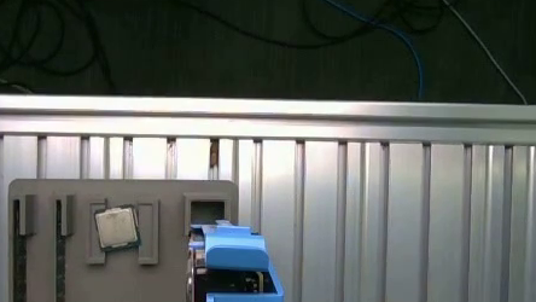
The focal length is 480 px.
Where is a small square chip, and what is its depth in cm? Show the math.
Location: (116, 222)
Edge pixels: (114, 207), (120, 248)
Size in pixels = √((120 − 114)² + (248 − 207)²) = 41 px
Actual size ≈ 3.6 cm
Distance from the camera = focal length × actual size ÷ size in pixels = 480 × 3.6 ÷ 41 = 42.1 cm
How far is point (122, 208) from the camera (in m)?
0.425
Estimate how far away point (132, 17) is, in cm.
128.1
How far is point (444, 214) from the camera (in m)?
0.451
